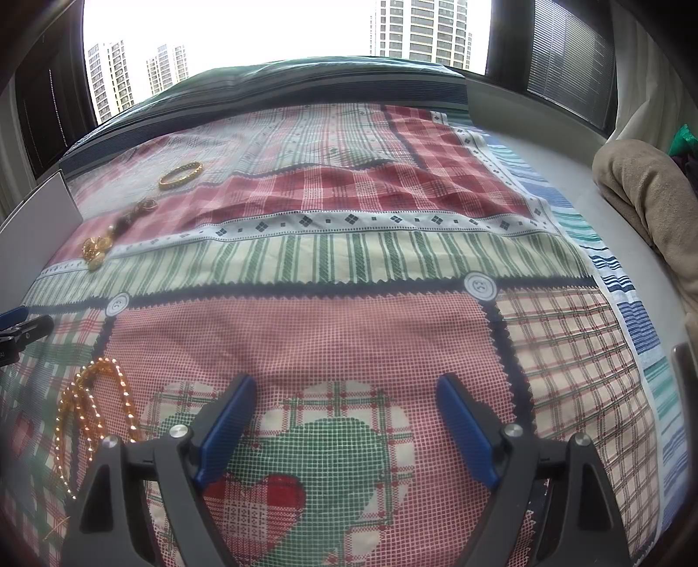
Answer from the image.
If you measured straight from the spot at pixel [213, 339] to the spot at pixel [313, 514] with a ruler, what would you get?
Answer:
9.4 cm
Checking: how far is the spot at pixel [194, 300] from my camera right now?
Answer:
13.8 cm
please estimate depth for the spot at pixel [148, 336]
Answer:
12.3 cm
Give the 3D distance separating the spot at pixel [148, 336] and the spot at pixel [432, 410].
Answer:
15.3 cm
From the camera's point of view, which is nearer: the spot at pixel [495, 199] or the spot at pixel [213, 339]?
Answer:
the spot at pixel [213, 339]
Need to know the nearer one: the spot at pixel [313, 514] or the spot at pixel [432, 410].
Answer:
the spot at pixel [313, 514]
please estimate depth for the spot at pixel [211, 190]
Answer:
22.6 cm
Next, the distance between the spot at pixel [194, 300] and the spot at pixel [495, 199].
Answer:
26.2 cm
